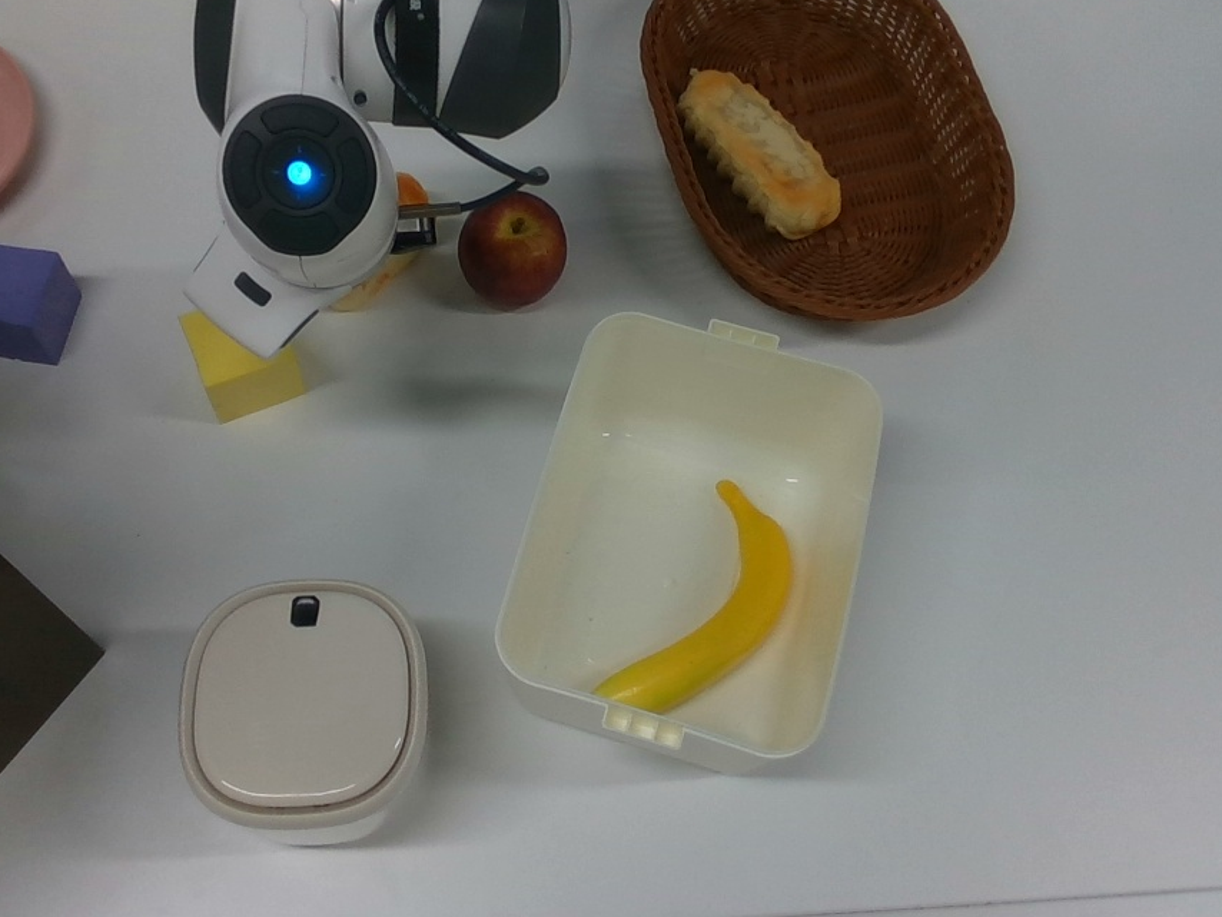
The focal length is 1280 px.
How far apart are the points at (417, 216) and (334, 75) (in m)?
0.25
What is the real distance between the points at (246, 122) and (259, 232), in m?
0.05
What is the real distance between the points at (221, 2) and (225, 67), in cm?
3.1
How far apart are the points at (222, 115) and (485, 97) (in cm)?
12.7
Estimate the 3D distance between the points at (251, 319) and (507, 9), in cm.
23.2
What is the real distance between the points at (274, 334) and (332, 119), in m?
0.18
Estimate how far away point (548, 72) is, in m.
0.63
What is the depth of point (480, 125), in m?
0.65
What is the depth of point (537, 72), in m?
0.62
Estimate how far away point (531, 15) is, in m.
0.61
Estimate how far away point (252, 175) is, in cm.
56.9
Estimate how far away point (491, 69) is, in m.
0.62
